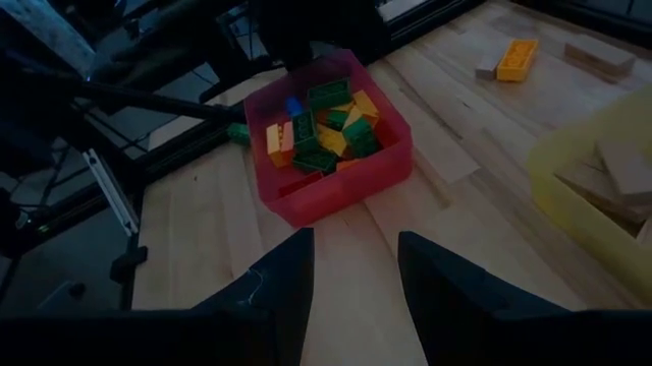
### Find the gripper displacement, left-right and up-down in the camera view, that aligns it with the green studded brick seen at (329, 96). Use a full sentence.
Pointing the fingers straight at the green studded brick seen at (329, 96) calls for a shift of 1.1 centimetres to the left and 0.8 centimetres up.

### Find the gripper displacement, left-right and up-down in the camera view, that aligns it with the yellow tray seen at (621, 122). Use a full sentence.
Pointing the fingers straight at the yellow tray calls for a shift of 26.2 centimetres to the right and 0.3 centimetres up.

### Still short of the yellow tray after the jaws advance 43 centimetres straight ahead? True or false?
False.

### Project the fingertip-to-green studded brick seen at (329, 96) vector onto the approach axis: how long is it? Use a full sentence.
The axial distance from the jaws to the green studded brick seen at (329, 96) is 39.5 centimetres.

